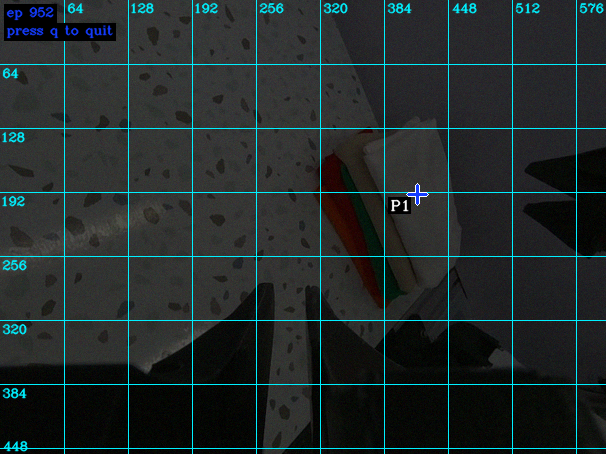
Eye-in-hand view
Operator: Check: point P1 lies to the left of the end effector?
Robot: No
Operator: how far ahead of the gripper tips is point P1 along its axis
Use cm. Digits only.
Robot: 31.2
